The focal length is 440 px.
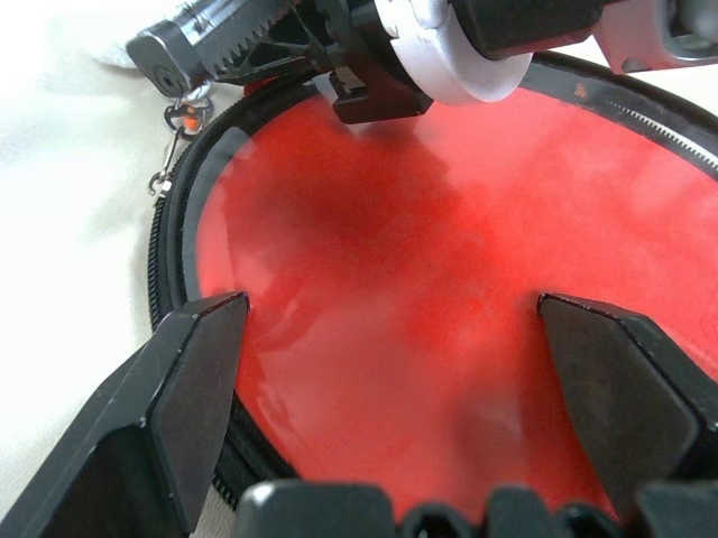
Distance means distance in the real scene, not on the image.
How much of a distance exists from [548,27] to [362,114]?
0.065 m

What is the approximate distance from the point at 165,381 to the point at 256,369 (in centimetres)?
3.4

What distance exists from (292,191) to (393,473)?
0.080 meters

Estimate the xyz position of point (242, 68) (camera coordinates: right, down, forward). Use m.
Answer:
(-0.038, -0.065, 0.140)

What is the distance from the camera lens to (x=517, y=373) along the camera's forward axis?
0.323ft

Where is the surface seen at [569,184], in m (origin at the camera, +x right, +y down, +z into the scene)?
(0.065, -0.027, 0.137)

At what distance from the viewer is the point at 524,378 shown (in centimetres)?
9.8

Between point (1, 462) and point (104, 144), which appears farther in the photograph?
point (104, 144)

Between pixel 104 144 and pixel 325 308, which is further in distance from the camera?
pixel 104 144

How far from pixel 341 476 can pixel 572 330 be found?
54mm

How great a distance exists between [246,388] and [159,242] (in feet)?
0.140

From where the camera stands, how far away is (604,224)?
128 millimetres

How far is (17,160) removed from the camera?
0.150m

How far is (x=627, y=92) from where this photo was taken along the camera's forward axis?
0.495ft

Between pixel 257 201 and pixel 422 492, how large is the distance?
0.276 ft

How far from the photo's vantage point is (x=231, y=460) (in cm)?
8.3

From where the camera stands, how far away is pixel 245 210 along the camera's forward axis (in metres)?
0.121

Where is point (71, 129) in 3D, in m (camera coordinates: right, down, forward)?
(-0.105, -0.051, 0.159)

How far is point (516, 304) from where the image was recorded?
0.353 ft

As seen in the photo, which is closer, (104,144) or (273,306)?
(273,306)

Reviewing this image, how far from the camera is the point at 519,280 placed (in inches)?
4.40
